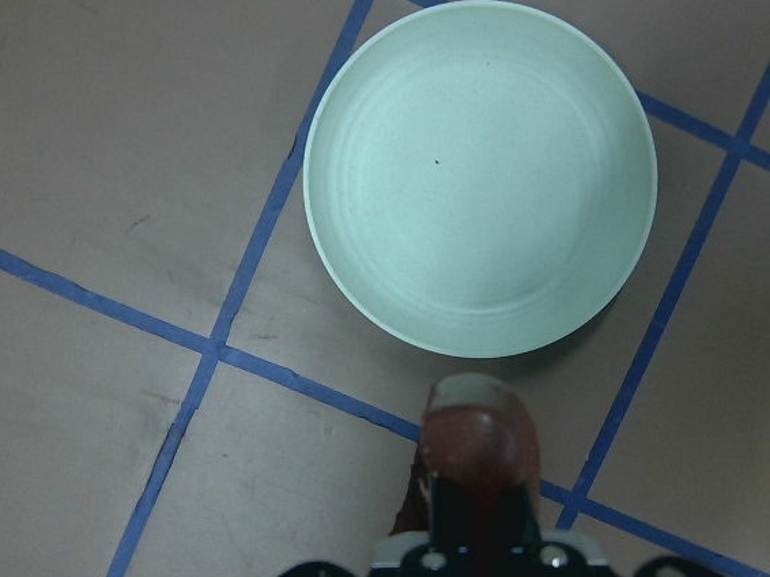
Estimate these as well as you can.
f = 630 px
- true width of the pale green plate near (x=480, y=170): 0.200 m
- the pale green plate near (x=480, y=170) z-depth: 0.373 m
